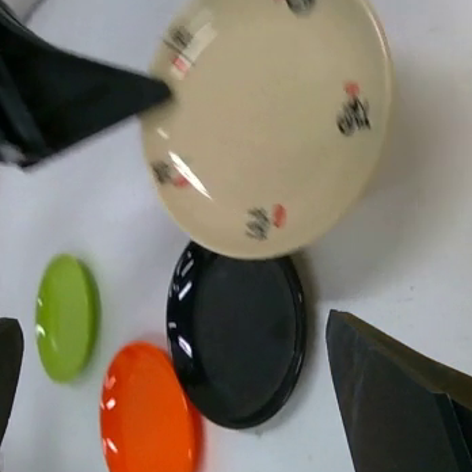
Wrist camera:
Operator: Should the orange plate at <149, 422> be slid right or left to be centred horizontally, assuming the camera doesn't move?
Options: right | left
Robot: right
Operator: Looking from the gripper camera, is the black plate at <236, 313> or the cream plate at <263, 148> the one closer to the fingertips?
Options: the cream plate | the black plate
Robot: the cream plate
Operator: In this wrist-camera image, is the cream plate at <263, 148> closer to the camera than the orange plate at <149, 422> or farther from it?
Options: farther | closer
Robot: closer
Operator: In this photo, which way must the cream plate at <263, 148> travel vertically to reach the orange plate at <149, 422>: up or down?
Options: up | down
Robot: down
